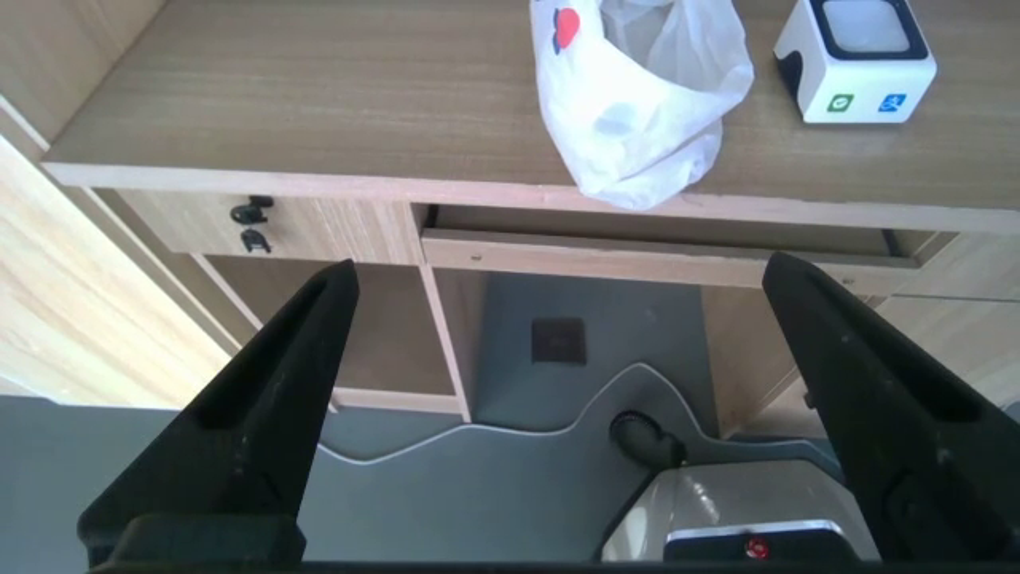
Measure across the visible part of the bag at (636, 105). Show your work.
Real size ≈ 15.2 cm
Edge pixels: (541, 105), (733, 105)
Size in the image = 733 - 541 = 192 px
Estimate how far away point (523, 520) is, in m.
0.97
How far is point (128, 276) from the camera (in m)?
0.62
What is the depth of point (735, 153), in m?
0.47
